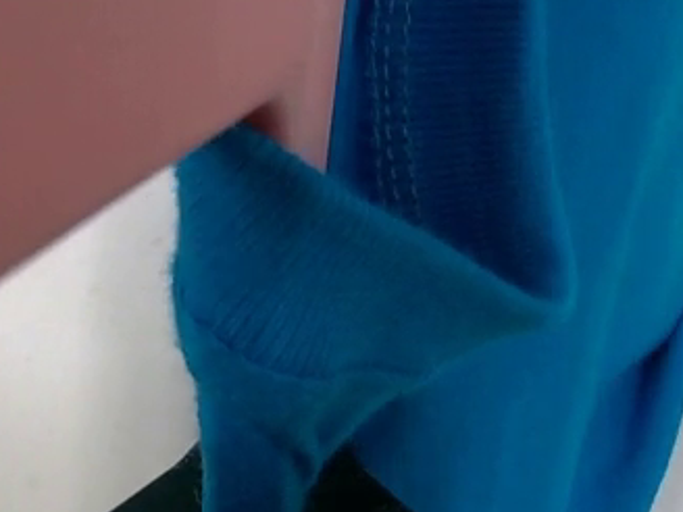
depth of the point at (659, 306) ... 19.2 cm
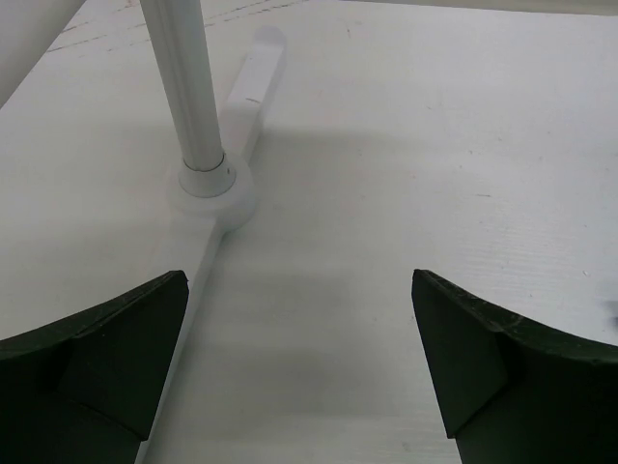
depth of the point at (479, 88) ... 34.5 cm
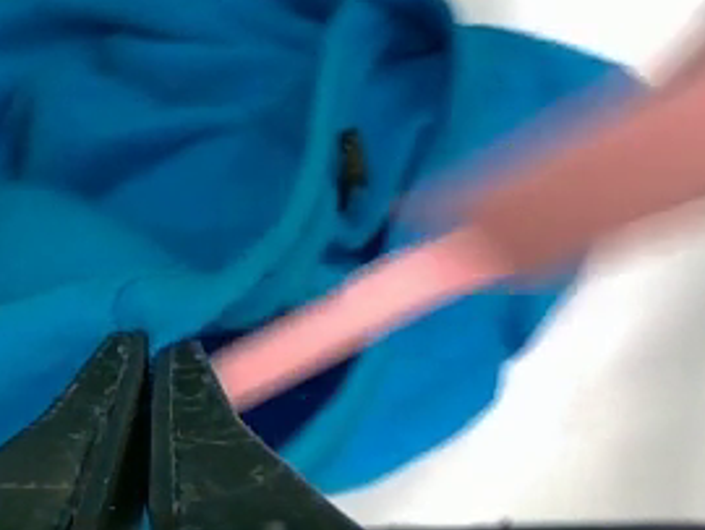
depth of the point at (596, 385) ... 38.3 cm
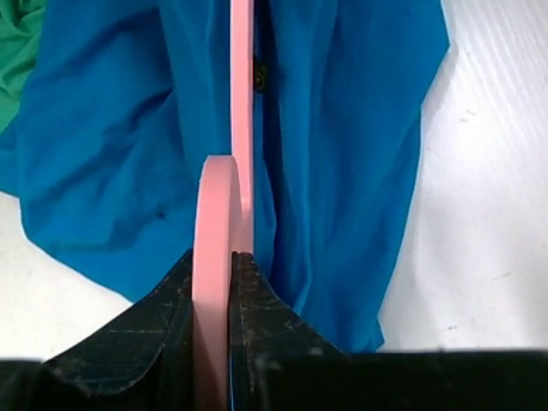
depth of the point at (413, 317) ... 32.4 cm
